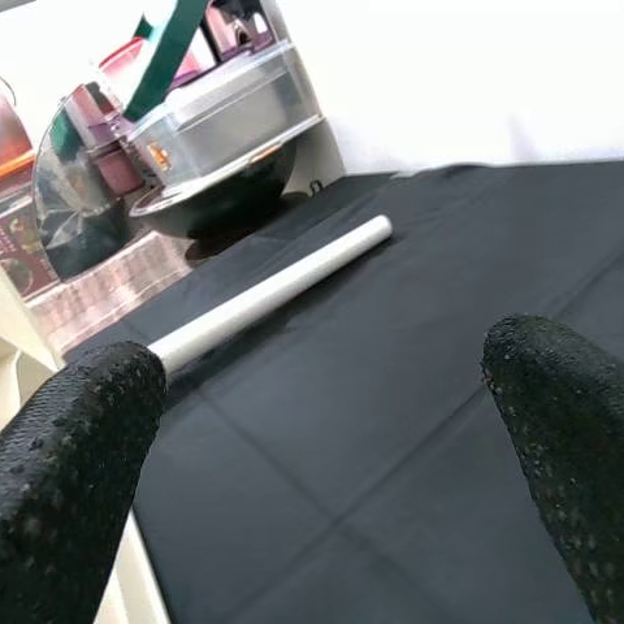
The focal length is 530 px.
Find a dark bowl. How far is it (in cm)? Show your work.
Pixel: (241, 200)
Edge pixels: (154, 229), (288, 176)
Size in pixels = sqrt((288 - 154)^2 + (229 - 176)^2) = 144 px
Physical size ≈ 28.0 cm
Distance = focal length * physical size / size in pixels = 530 * 28.0 / 144 = 103.1 cm
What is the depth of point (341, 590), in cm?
26.5
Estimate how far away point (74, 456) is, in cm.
6.5
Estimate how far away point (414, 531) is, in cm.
27.5
